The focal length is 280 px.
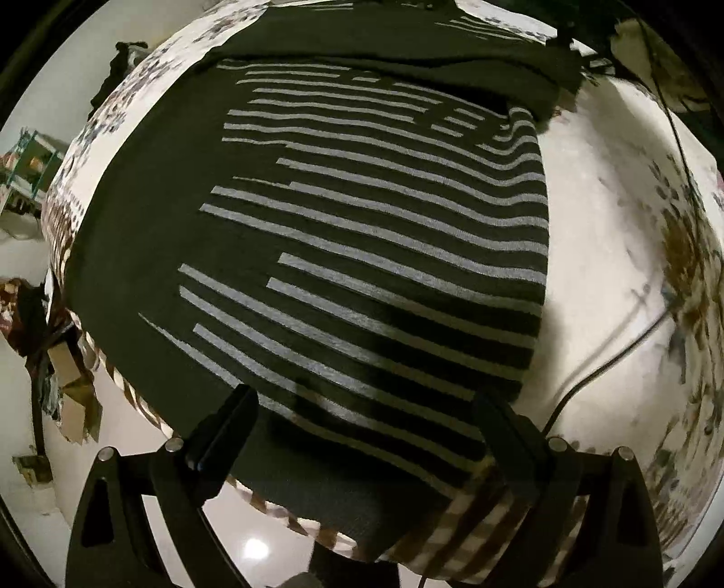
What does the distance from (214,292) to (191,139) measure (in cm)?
18.1

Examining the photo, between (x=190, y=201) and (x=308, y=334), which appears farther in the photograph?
(x=190, y=201)

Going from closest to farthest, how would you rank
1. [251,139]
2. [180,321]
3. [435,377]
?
[435,377], [180,321], [251,139]

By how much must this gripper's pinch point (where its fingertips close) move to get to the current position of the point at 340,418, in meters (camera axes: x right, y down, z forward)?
(-0.012, 0.022, 0.001)

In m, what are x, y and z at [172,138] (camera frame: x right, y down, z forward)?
(-0.207, -0.181, 0.203)

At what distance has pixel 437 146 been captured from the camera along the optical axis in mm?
167

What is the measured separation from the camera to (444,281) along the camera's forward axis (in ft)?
0.46

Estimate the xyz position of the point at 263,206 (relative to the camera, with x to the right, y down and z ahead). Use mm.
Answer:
(-68, -67, 170)

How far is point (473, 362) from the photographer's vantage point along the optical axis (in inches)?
5.11

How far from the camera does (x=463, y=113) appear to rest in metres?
0.17

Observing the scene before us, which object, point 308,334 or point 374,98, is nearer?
point 308,334

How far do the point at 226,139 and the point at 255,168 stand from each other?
62 mm

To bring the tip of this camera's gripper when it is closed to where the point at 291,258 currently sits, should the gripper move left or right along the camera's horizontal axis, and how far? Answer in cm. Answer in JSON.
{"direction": "left", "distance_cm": 4.2}

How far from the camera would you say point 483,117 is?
172 mm

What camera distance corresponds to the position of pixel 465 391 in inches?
5.00

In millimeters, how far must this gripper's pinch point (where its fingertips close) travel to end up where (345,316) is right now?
33

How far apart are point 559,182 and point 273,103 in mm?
252

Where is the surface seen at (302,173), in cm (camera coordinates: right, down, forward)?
(-4.3, -9.2, 17.3)

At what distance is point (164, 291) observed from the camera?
166mm

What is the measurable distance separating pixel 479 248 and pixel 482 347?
56mm

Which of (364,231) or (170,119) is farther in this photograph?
(170,119)

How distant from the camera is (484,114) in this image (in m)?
0.17

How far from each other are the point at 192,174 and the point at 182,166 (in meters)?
0.03

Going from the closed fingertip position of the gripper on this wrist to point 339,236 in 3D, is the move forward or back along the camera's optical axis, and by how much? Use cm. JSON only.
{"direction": "forward", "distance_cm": 2.6}

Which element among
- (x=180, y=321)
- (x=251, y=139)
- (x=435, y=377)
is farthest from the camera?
(x=251, y=139)

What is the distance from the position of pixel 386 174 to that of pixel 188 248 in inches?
5.89

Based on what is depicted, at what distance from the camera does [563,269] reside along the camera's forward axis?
14.6cm
